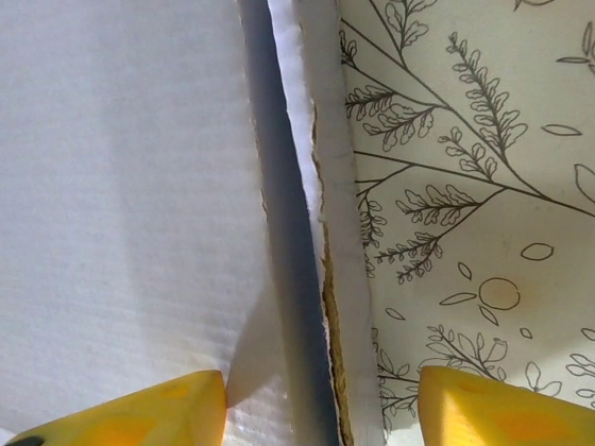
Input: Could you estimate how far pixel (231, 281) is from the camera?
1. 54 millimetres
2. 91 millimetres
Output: 2
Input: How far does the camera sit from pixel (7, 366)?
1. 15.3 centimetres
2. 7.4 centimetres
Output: 1
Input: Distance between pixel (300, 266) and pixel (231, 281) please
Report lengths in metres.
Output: 0.015 metres
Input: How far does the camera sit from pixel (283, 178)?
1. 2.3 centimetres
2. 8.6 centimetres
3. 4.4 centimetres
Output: 2
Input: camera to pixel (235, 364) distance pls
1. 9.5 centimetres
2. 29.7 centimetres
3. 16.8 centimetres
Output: 1
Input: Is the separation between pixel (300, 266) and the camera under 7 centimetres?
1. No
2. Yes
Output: 1
